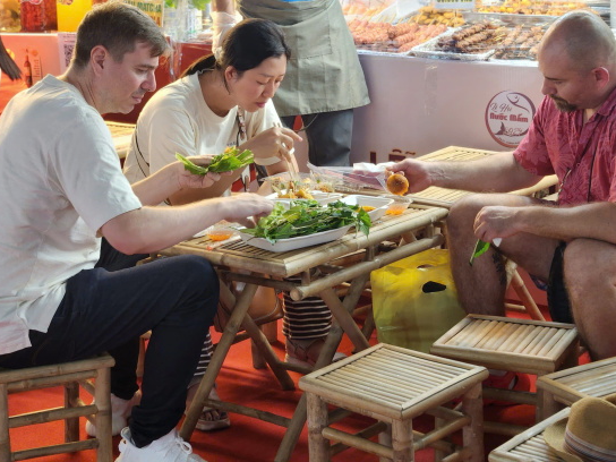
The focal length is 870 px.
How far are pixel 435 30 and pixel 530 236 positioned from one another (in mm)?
1909

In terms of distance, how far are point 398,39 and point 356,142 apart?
2.04 ft

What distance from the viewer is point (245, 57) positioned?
3.30 metres

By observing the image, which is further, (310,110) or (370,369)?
(310,110)

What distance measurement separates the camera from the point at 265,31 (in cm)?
331

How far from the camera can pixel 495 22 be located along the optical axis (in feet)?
15.6

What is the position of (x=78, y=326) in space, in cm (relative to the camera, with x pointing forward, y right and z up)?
(261, -68, -29)

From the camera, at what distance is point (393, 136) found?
15.8 feet

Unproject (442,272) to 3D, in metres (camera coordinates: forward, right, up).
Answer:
(3.49, 0.54, -0.17)

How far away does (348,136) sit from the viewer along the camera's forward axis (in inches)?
187

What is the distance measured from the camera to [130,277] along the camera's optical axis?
2694 millimetres

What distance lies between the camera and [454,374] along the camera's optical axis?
261cm

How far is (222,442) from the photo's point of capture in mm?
3290

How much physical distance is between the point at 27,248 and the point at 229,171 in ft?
2.42

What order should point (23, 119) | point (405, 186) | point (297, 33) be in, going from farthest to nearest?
point (297, 33), point (405, 186), point (23, 119)

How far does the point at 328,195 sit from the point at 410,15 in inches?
86.4

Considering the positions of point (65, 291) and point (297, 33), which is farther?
point (297, 33)

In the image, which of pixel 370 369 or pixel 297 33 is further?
pixel 297 33

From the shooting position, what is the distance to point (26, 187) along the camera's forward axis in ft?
8.22

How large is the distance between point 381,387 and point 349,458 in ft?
2.29

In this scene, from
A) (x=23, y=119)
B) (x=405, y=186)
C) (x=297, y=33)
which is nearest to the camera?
(x=23, y=119)

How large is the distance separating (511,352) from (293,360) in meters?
1.33

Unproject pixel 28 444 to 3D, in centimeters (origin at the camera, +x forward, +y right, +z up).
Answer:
(328, -105, -80)
